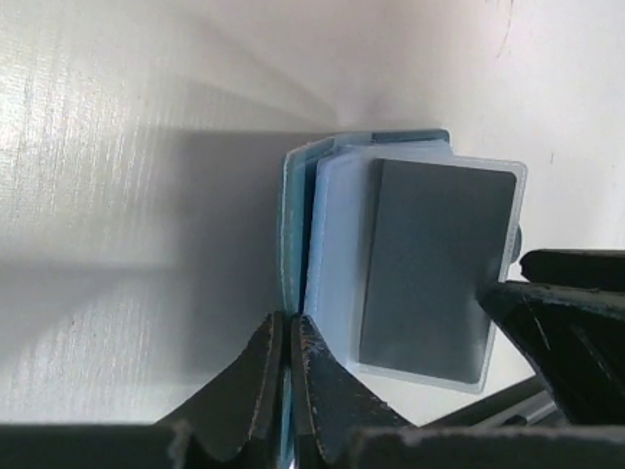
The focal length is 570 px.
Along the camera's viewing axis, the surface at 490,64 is 288 mm out.
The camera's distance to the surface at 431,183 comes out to 213 mm.
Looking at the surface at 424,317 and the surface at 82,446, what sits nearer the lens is the surface at 82,446.
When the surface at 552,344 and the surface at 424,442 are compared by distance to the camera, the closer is the surface at 424,442.
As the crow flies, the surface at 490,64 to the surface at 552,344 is 156 mm.
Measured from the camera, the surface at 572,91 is 385 mm away.
